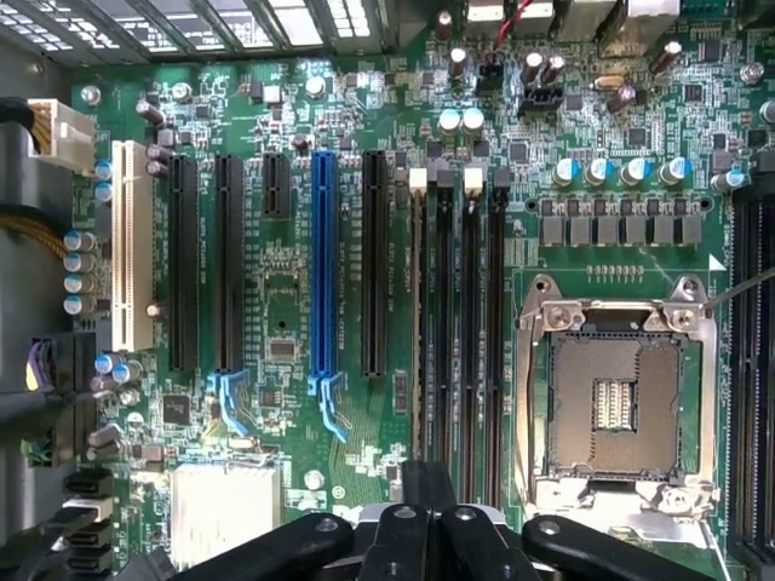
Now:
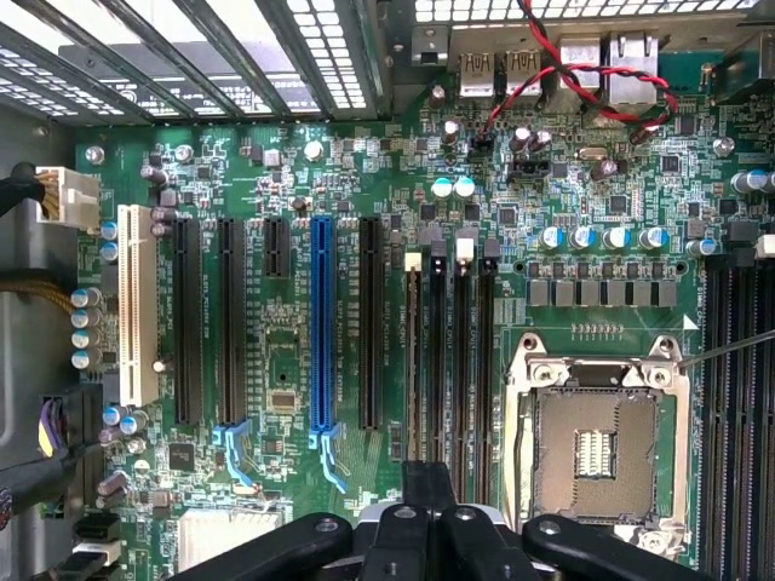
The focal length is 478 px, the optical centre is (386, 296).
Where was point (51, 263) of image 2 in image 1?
[44, 207]
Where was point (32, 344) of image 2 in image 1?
[22, 285]
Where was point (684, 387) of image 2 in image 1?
[711, 332]
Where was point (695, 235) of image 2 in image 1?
[721, 168]
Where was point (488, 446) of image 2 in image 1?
[499, 396]
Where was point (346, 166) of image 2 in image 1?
[349, 102]
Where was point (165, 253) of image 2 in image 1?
[161, 196]
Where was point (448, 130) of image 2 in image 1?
[456, 58]
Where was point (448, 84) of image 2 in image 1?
[455, 13]
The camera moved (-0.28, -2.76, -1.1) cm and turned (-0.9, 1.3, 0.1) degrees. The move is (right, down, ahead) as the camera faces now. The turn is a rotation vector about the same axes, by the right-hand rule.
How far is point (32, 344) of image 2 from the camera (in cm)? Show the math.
Same point in image 1: (22, 285)
Lens distortion: small
Without the rotation = (22, 285) rotated by (0.9, -1.3, -0.1) degrees = (4, 278)
Disparity in y = 278 − 344 = -66 px
Pixels from centre = 278 − 296 = -18 px
Depth = (focal length × move down − pixels from centre × move ahead) ÷ disparity = (478 × (-2.76) − (-18) × (-1.1)) ÷ (-66) = (-1319.28 − 19.8) ÷ (-66) = -1339.08 ÷ (-66) = 20.3 cm
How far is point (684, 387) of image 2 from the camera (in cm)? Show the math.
Same point in image 1: (711, 332)
Lens distortion: small
Without the rotation = (711, 332) rotated by (0.9, -1.3, -0.1) degrees = (695, 323)
Disparity in y = 323 − 387 = -64 px
Pixels from centre = 323 − 296 = 27 px
Depth = (focal length × move down − pixels from centre × move ahead) ÷ disparity = (478 × (-2.76) − 27 × (-1.1)) ÷ (-64) = (-1319.28 − (-29.7)) ÷ (-64) = -1289.58 ÷ (-64) = 20.1 cm
